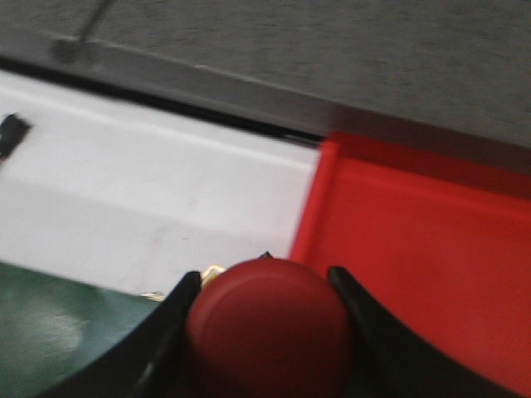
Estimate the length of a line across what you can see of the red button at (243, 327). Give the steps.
Real size ~ 3.4 cm
Edges: (186, 327), (348, 327)
Size in pixels = 348 - 186 = 162 px
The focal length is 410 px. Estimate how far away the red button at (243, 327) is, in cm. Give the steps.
Distance from the camera = focal length * real size / size in pixels = 410 * 3.4 / 162 = 8.6 cm
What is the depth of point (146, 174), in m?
0.387
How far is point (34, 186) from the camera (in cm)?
38.2
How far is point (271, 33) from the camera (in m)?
0.335
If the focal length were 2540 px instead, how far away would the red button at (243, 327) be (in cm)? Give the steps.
Distance from the camera = focal length * real size / size in pixels = 2540 * 3.4 / 162 = 53.3 cm
